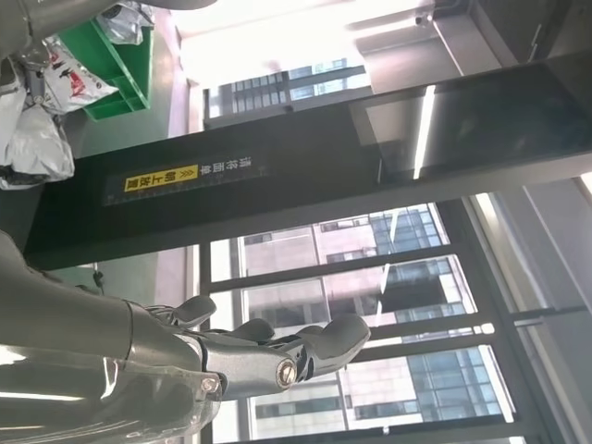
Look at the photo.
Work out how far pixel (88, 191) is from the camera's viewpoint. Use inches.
Pixel (88, 191) sits about 19.3 in away.
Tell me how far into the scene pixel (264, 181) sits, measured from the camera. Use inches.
The depth is 18.0 in.
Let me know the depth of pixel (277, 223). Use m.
0.449 m.
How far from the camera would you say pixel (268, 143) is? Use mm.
Pixel (268, 143) sits about 488 mm away.
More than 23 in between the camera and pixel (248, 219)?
no
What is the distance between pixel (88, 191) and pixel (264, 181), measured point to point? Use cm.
It comes to 23.3 cm.
